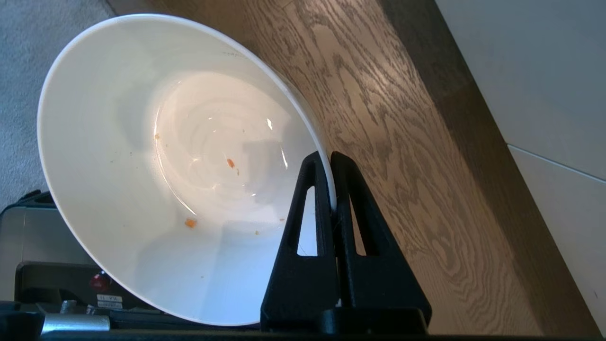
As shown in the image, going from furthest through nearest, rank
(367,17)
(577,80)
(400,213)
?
(400,213) → (367,17) → (577,80)

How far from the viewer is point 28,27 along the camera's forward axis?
0.596 m

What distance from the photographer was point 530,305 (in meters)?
0.705

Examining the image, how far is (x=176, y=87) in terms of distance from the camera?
133 millimetres

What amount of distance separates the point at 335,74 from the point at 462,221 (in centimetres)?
41.3

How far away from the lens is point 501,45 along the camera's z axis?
1.174 ft

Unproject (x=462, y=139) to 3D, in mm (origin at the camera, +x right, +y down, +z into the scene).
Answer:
(316, -66, 609)

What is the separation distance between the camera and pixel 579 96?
289mm

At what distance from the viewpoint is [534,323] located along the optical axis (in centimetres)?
71.9

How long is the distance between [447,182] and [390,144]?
5.78 inches

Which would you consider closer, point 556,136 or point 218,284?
point 218,284

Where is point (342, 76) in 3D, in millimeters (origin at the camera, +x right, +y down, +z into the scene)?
(73, -184, 592)

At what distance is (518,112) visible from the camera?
40.9 cm

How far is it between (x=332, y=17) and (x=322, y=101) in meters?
0.154

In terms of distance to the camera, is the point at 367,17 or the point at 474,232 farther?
the point at 474,232

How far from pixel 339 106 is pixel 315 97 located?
5.1cm

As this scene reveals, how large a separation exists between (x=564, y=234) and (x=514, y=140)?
0.180 meters

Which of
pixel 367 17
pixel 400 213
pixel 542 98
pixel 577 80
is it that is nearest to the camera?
pixel 577 80

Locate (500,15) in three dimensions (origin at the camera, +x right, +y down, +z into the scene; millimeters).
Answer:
(213, -169, 329)

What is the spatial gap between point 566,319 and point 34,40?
4.264ft

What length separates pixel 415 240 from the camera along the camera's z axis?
0.678m

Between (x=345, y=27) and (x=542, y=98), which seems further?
(x=345, y=27)

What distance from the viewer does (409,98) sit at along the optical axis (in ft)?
1.949
